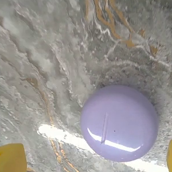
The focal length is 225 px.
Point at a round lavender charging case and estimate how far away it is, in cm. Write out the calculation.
Position in the image: (120, 122)
Edge pixels: (81, 111), (157, 136)
Apparent size = √((157 - 81)² + (136 - 111)²) = 80 px
Real size ≈ 4.9 cm
Distance = focal length · real size / apparent size = 225 · 4.9 / 80 = 13.8 cm
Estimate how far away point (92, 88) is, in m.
0.156
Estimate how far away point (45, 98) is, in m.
0.170
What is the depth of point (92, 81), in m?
0.156
